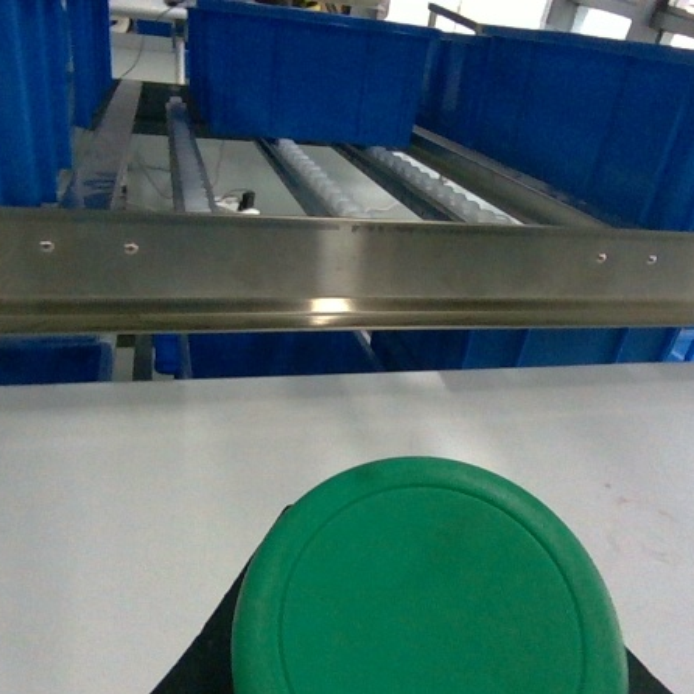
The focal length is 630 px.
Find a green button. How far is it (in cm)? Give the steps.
Position in the image: (427, 598)
Edge pixels: (237, 601), (612, 601)
Size in pixels = 612 − 237 = 375 px
True size ≈ 4.1 cm
Distance = focal length × true size / size in pixels = 630 × 4.1 / 375 = 6.9 cm
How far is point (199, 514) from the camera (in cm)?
45.6
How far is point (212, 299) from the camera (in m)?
0.488
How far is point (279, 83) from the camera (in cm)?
86.9
